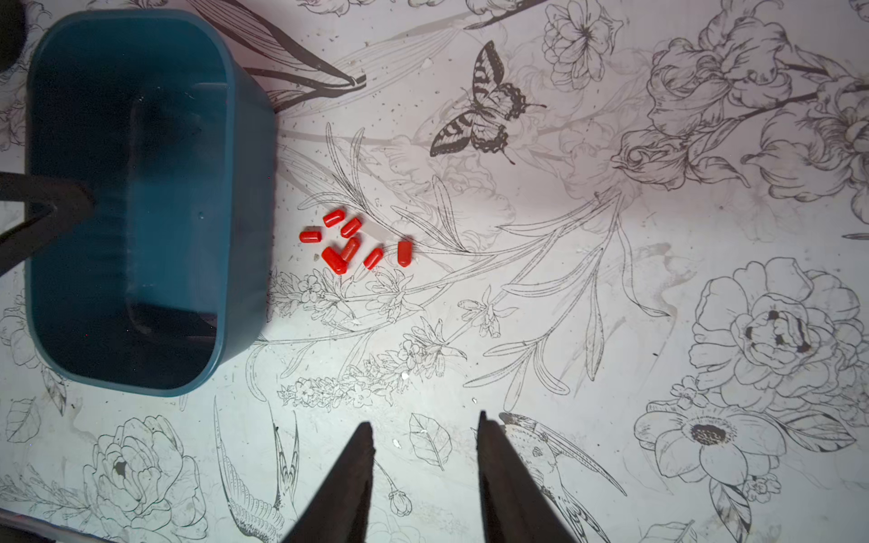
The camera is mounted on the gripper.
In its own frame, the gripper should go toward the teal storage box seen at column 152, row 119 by 25.1 cm left and 7.5 cm up.
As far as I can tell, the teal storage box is 27.7 cm from the camera.
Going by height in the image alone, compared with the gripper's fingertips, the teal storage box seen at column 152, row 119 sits higher.
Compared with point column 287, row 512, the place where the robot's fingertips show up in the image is higher.
